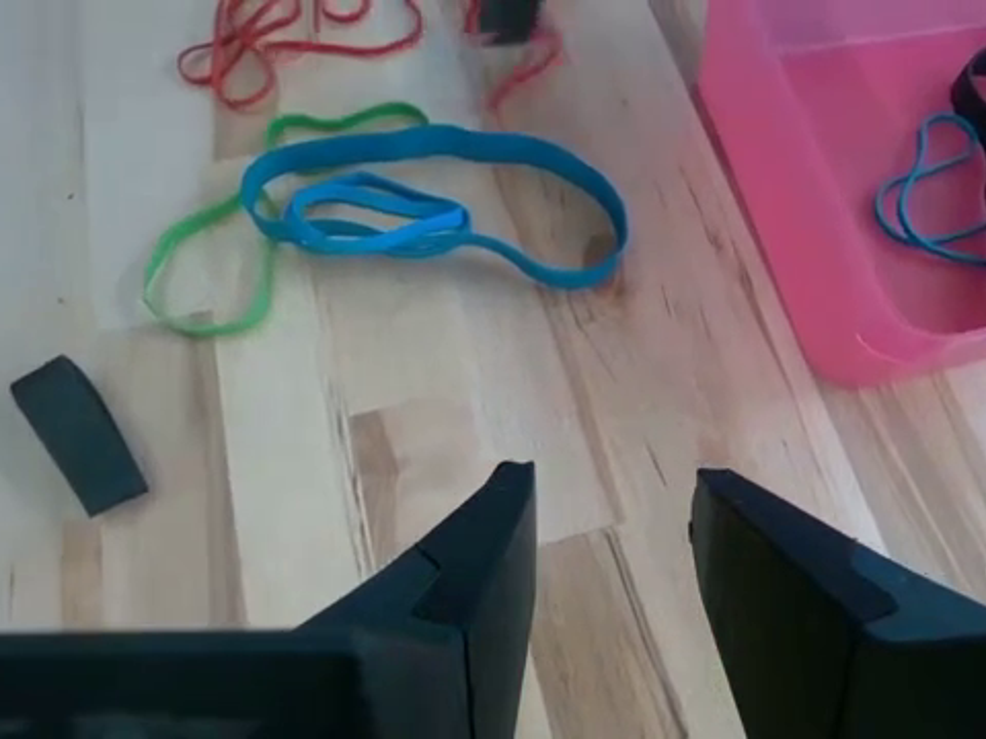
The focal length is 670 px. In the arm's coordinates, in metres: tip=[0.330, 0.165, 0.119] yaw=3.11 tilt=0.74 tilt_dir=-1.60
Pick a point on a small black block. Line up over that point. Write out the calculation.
Small black block: at (83, 434)
Going straight down, the gripper lands at: (589, 565)
Gap right in the picture ≈ -0.169 m
Gap up in the picture ≈ 0.039 m
Picture right, in the arm's axes = (cos(yaw), sin(yaw)) = (cos(3.11), sin(3.11)) = (-1.000, 0.032)
Picture up, in the arm's axes = (-sin(yaw), cos(yaw)) = (-0.032, -1.000)
Move = gap right · picture right + gap up · picture up = -0.169 · (-1.000, 0.032) + 0.039 · (-0.032, -1.000) = (0.168, -0.044) m
Goal = tip + move = (0.330, 0.165) + (0.168, -0.044) = (0.498, 0.121) m
Length of the move = √(0.168² + (-0.044)²) = 0.174 m
Already lined up (within 0.02 m)? 0.174 ≥ 0.02, so no
